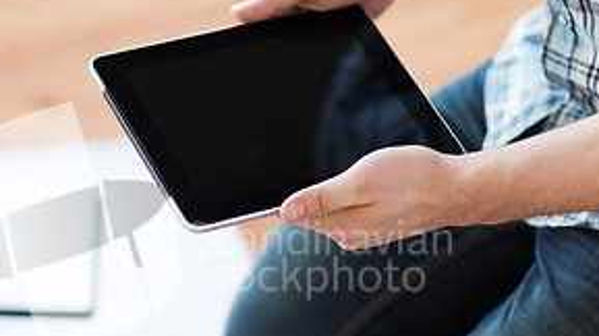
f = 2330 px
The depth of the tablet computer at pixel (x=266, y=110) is 72 inches.
